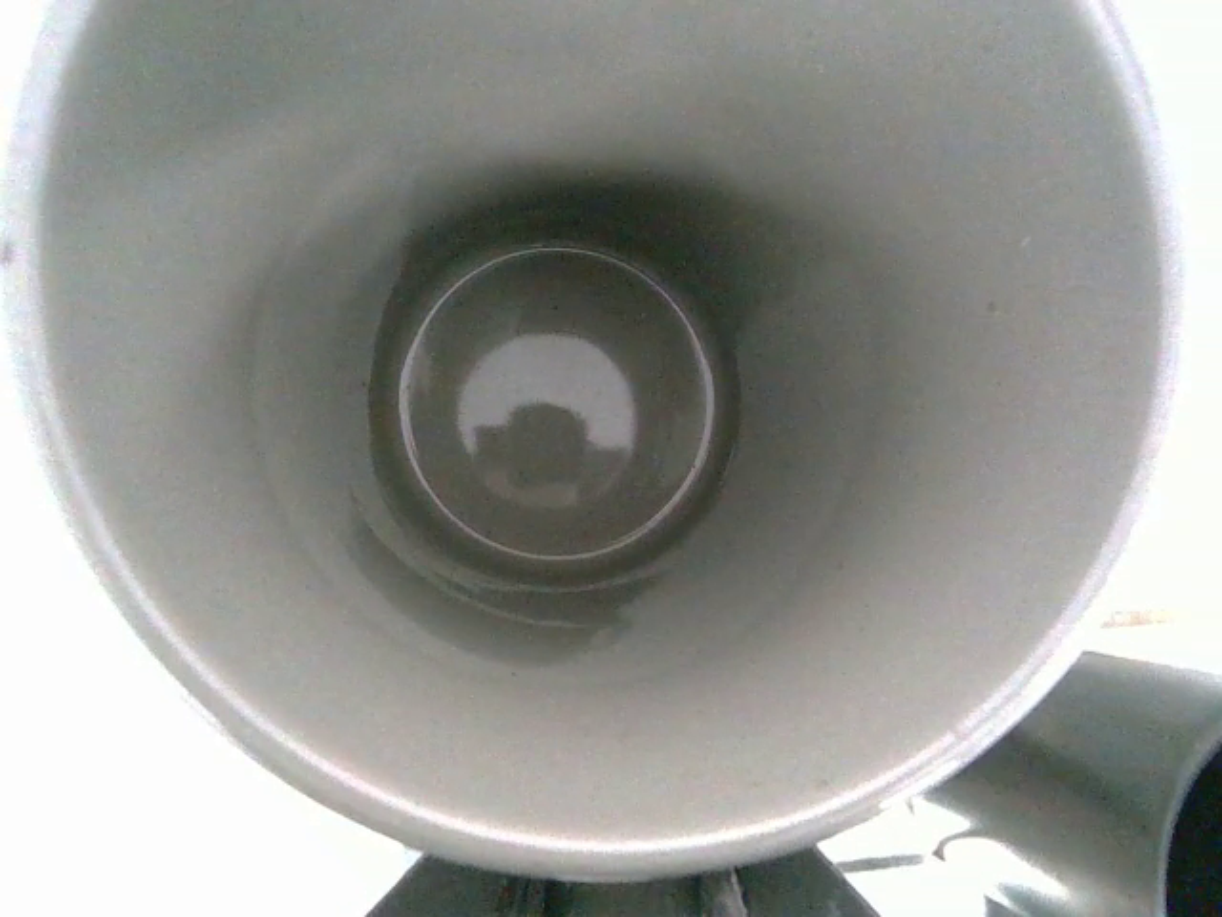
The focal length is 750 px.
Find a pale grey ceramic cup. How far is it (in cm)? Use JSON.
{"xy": [846, 329], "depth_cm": 10.5}
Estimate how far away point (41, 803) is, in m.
0.21
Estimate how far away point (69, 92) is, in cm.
5.5
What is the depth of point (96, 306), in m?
0.06
